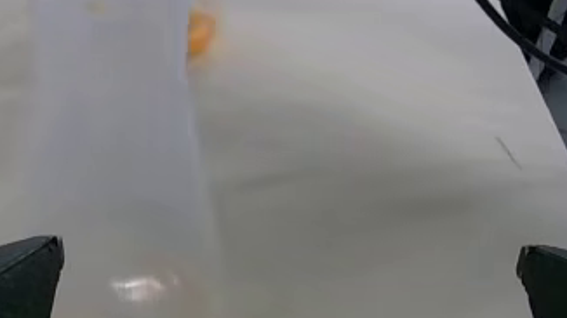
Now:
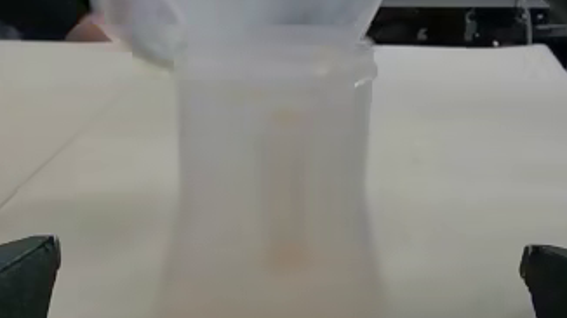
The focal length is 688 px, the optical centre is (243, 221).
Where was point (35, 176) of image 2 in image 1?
out of view
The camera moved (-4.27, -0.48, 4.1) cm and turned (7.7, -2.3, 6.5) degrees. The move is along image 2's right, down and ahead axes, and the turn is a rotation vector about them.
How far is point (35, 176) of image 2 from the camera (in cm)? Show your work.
Same point in image 1: out of view, so can't triangulate
Depth by eye ≈ 43.5 cm
